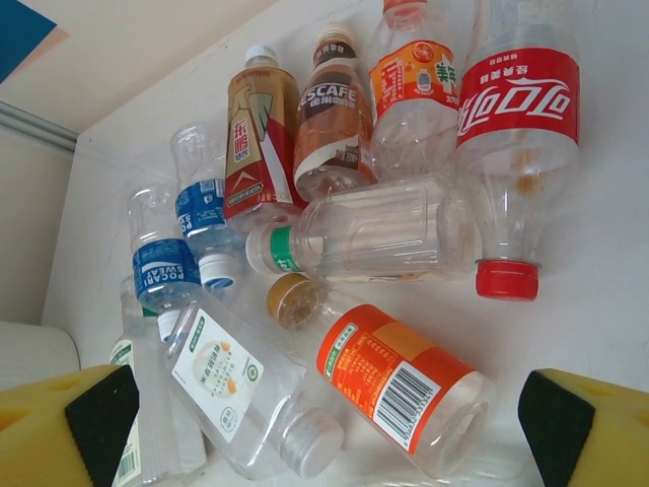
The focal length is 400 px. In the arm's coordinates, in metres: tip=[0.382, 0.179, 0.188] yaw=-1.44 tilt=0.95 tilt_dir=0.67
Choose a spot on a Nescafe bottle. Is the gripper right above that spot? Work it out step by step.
Nescafe bottle: pixel (334, 122)
Spot straight below the gripper: (482, 378)
Error right in the picture ~ -0.076 m
Error up in the picture ~ 0.166 m
Picture right, in the arm's axes = (cos(yaw), sin(yaw)) = (cos(-1.44), sin(-1.44)) = (0.130, -0.991)
Picture up, in the arm's axes = (-sin(yaw), cos(yaw)) = (0.991, 0.130)
Move = error right * picture right + error up * picture up = -0.076 * (0.130, -0.991) + 0.166 * (0.991, 0.130) = (0.155, 0.097) m
New position = tip + move = (0.382, 0.179) + (0.155, 0.097) = (0.537, 0.276) m
Distance to move = sqrt(0.155**2 + 0.097**2) = 0.183 m
Lined up (within 0.02 m)? 0.183 >= 0.02, so no
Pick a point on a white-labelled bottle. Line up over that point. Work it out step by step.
White-labelled bottle: pixel (238, 380)
Spot straight below the gripper: (482, 378)
Error right in the picture ~ -0.162 m
Error up in the picture ~ -0.005 m
Picture right, in the arm's axes = (cos(yaw), sin(yaw)) = (cos(-1.44), sin(-1.44)) = (0.130, -0.991)
Picture up, in the arm's axes = (-sin(yaw), cos(yaw)) = (0.991, 0.130)
Move = error right * picture right + error up * picture up = -0.162 * (0.130, -0.991) + (-0.005) * (0.991, 0.130) = (-0.026, 0.160) m
New position = tip + move = (0.382, 0.179) + (-0.026, 0.160) = (0.356, 0.339) m
Distance to move = sqrt((-0.026)**2 + 0.160**2) = 0.162 m
Lined up to begin with (within 0.02 m)? 0.162 >= 0.02, so no
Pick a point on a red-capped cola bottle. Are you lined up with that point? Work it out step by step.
Red-capped cola bottle: pixel (519, 96)
Spot straight below the gripper: (482, 378)
Error right in the picture ~ 0.039 m
Error up in the picture ~ 0.134 m
Picture right, in the arm's axes = (cos(yaw), sin(yaw)) = (cos(-1.44), sin(-1.44)) = (0.130, -0.991)
Picture up, in the arm's axes = (-sin(yaw), cos(yaw)) = (0.991, 0.130)
Move = error right * picture right + error up * picture up = 0.039 * (0.130, -0.991) + 0.134 * (0.991, 0.130) = (0.138, -0.021) m
New position = tip + move = (0.382, 0.179) + (0.138, -0.021) = (0.520, 0.158) m
Distance to move = sqrt(0.138**2 + (-0.021)**2) = 0.140 m
Lined up (within 0.02 m)? 0.140 >= 0.02, so no
